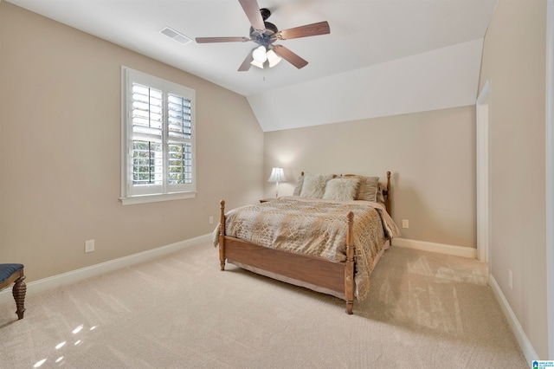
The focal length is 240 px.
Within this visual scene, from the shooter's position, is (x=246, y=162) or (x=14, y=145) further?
(x=246, y=162)

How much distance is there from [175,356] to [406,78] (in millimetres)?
3972

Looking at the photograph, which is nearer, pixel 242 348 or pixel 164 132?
pixel 242 348

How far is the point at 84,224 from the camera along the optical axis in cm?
259

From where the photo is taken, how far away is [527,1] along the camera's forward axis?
4.80ft

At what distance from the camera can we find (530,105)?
1.41 metres

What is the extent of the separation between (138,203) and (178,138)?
1065 millimetres

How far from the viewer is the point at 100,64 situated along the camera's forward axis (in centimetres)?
268

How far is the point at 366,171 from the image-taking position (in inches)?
157

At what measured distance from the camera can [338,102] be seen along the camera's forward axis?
13.0 ft

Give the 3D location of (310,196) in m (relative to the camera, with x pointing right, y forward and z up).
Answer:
(0.55, 3.89, -0.19)

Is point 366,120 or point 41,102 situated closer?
point 41,102

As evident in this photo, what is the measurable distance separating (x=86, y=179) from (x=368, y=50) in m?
3.59

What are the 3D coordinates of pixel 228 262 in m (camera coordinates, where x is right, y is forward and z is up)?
(-0.57, 2.79, -0.92)

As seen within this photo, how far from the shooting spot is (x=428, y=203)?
138 inches

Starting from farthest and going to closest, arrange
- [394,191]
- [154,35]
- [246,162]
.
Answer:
[246,162] > [394,191] > [154,35]

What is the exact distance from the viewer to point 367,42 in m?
2.71

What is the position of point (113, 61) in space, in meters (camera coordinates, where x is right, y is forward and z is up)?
(-1.93, 2.79, 1.45)

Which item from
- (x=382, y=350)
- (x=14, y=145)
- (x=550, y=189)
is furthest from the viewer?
(x=14, y=145)

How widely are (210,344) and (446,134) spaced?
150 inches

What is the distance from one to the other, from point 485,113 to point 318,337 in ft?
10.9

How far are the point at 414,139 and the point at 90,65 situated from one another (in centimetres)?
431

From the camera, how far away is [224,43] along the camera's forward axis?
273cm
